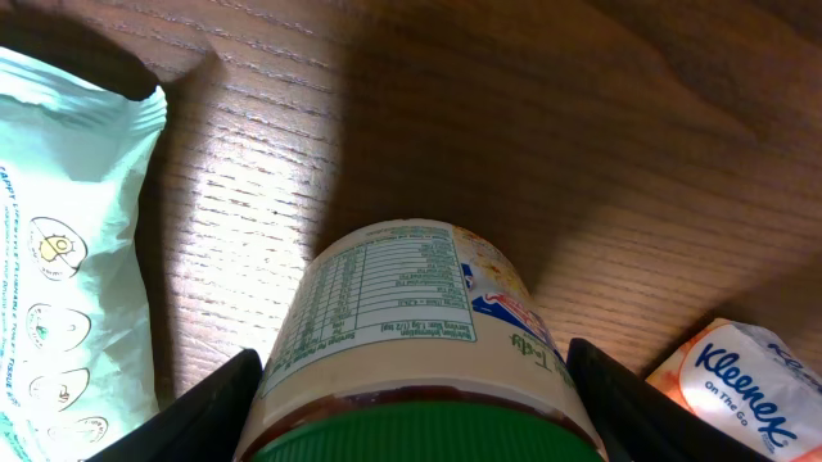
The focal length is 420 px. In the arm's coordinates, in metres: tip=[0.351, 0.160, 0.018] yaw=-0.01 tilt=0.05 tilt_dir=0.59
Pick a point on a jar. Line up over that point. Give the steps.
Jar: at (410, 302)
Going straight down, the gripper lands at: (402, 304)
Gap right in the picture ≈ 0.001 m
Gap up in the picture ≈ 0.027 m
Picture right, in the arm's axes = (cos(yaw), sin(yaw)) = (cos(-0.01), sin(-0.01)) = (1.000, -0.010)
Picture up, in the arm's axes = (-sin(yaw), cos(yaw)) = (0.010, 1.000)
Move = gap right · picture right + gap up · picture up = 0.001 · (1.000, -0.010) + 0.027 · (0.010, 1.000) = (0.001, 0.027) m
Target = tip + move = (0.351, 0.160) + (0.001, 0.027) = (0.352, 0.187) m
Distance to move = √(0.001² + 0.027²) = 0.027 m
Lined up before moving (within 0.02 m)? 0.027 ≥ 0.02, so no
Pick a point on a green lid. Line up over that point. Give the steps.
Green lid: at (424, 442)
Going straight down, the gripper lands at: (402, 304)
Gap right in the picture ≈ 0.001 m
Gap up in the picture ≈ 0.022 m, ignoring height (the point only appears below the landing spot because of the viewpoint)
Picture right, in the arm's axes = (cos(yaw), sin(yaw)) = (cos(-0.01), sin(-0.01)) = (1.000, -0.010)
Picture up, in the arm's axes = (-sin(yaw), cos(yaw)) = (0.010, 1.000)
Move = gap right · picture right + gap up · picture up = 0.001 · (1.000, -0.010) + 0.022 · (0.010, 1.000) = (0.001, 0.022) m
Target = tip + move = (0.351, 0.160) + (0.001, 0.022) = (0.352, 0.182) m
Distance to move = √(0.001² + 0.022²) = 0.022 m
Lined up before moving (within 0.02 m)? 0.022 ≥ 0.02, so no
